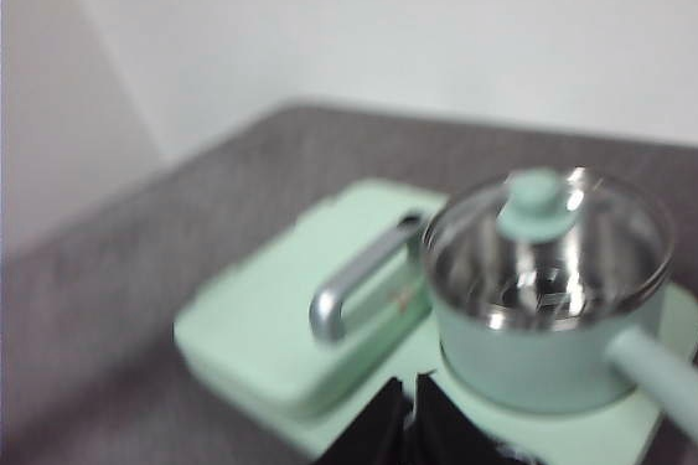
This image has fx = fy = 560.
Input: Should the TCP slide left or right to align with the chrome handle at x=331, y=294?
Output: left
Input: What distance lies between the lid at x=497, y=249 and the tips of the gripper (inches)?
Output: 12.0
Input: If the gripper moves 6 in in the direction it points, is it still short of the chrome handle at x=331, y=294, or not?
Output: yes
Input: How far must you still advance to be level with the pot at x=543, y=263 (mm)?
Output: 281
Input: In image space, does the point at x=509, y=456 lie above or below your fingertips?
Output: below
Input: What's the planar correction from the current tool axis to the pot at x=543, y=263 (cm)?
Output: right 10.1; down 7.9
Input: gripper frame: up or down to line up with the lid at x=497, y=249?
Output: down
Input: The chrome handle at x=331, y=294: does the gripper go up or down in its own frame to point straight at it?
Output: down
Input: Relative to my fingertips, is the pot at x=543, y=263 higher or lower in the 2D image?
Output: higher
